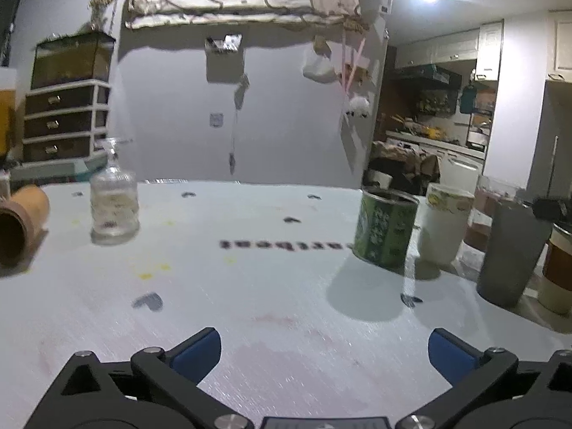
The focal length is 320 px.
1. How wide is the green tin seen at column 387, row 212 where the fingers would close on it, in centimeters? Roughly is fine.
approximately 7 cm
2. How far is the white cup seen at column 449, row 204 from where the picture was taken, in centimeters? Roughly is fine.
approximately 37 cm
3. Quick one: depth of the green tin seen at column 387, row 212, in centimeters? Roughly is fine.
approximately 36 cm
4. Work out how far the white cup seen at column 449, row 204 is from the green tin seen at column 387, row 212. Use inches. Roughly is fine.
approximately 3 in
